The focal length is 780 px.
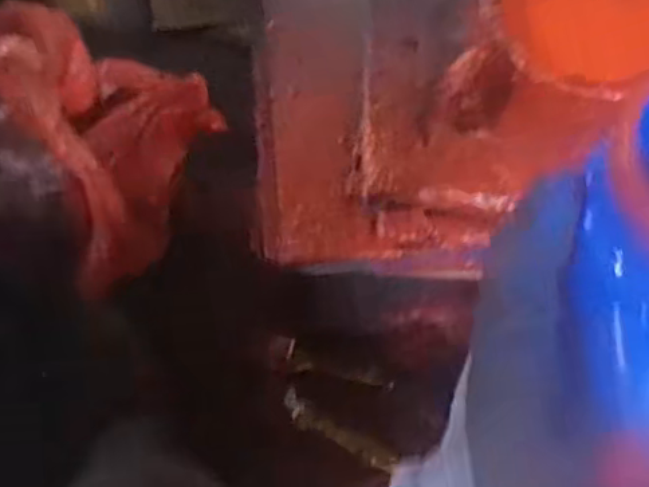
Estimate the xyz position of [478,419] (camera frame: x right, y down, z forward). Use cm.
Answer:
(5.0, 5.7, 24.9)

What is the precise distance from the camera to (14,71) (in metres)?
0.568

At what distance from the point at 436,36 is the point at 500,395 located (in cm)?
36.7

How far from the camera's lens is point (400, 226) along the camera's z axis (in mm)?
527

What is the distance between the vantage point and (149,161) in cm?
64.8

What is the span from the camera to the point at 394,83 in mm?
540

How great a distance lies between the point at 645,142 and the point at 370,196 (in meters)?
0.300

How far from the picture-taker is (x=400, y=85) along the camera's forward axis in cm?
54.0

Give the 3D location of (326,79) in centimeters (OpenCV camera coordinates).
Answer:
(0.3, -12.0, 59.0)

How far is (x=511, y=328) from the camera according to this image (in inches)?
9.89

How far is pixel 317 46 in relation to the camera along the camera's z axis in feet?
2.002

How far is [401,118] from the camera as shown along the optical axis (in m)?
0.530

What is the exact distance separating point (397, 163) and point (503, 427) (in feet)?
0.954

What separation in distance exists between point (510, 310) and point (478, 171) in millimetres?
279

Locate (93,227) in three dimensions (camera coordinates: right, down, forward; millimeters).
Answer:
(-168, -11, 586)

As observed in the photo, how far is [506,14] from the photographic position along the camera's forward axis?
0.463m
